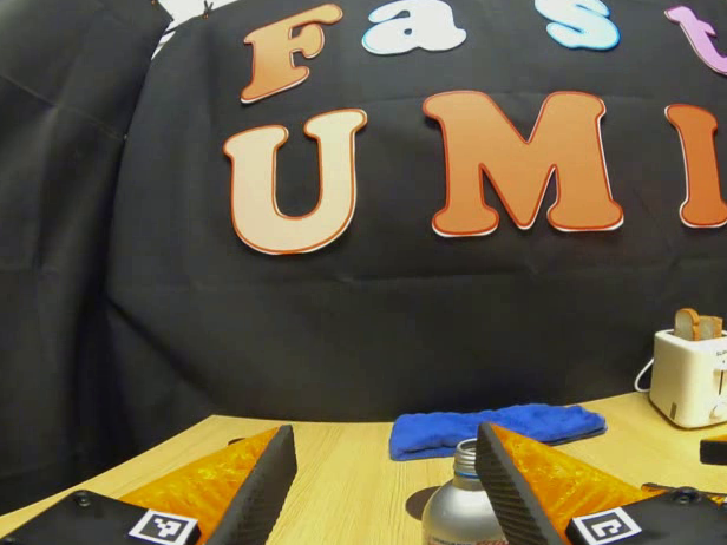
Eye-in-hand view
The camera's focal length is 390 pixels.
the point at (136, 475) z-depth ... 458 mm
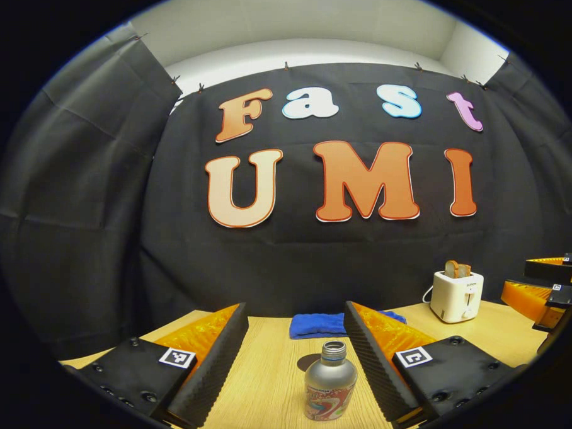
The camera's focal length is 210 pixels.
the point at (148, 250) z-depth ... 773 mm
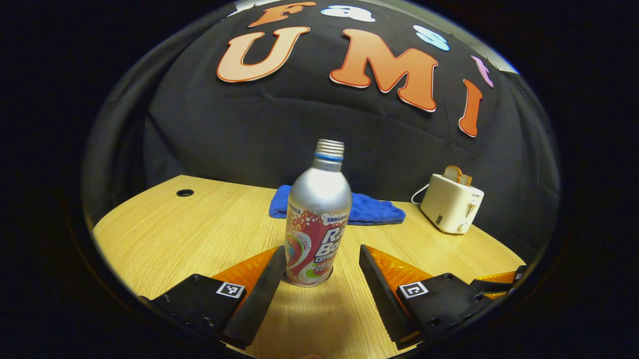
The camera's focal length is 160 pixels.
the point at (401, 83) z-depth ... 403 mm
